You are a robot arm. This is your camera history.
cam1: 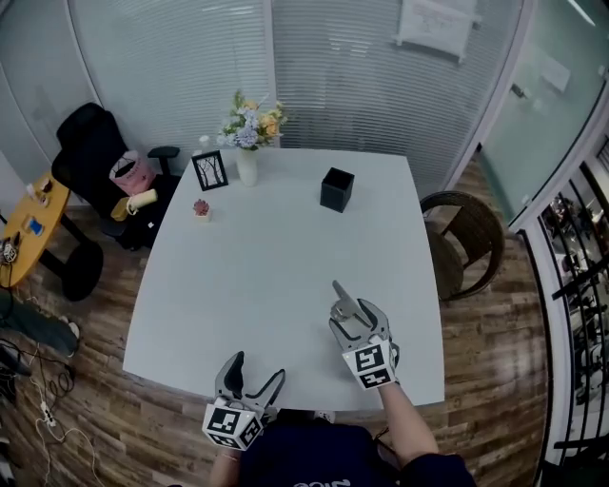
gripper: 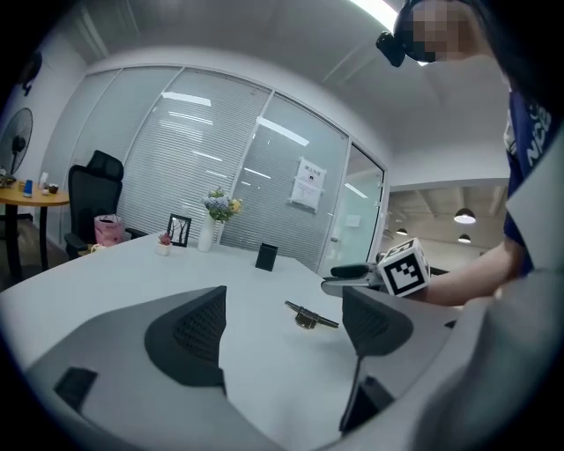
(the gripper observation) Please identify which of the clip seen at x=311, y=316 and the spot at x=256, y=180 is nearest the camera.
the clip seen at x=311, y=316

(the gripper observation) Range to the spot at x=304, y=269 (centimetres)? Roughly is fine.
85 cm

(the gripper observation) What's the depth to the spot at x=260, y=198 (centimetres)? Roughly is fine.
116 cm

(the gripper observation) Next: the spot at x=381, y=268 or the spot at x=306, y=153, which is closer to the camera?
the spot at x=381, y=268

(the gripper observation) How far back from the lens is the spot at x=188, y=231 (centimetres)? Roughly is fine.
61 cm

